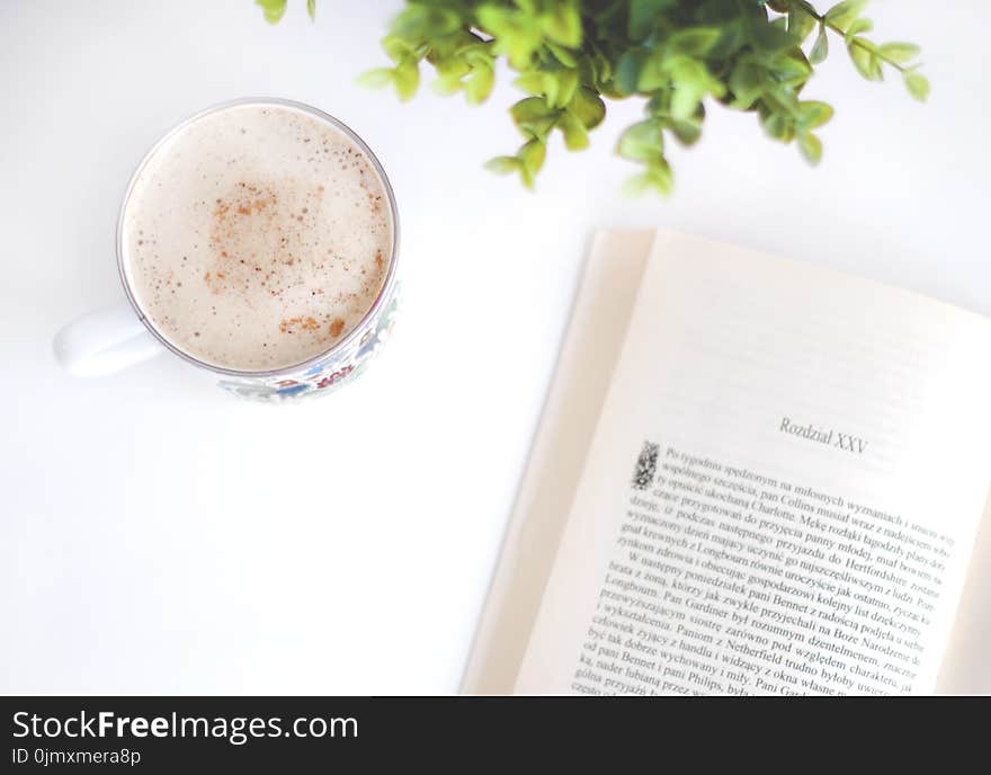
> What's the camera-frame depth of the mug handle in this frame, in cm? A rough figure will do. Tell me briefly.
Its depth is about 43cm.
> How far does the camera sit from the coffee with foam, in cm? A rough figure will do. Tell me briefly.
It's about 43cm away.
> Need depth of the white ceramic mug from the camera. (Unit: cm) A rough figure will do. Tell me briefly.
About 44cm.
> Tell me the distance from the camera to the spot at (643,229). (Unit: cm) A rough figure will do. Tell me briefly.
Roughly 51cm.
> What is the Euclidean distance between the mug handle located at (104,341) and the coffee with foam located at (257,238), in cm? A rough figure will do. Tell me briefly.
6cm or so.
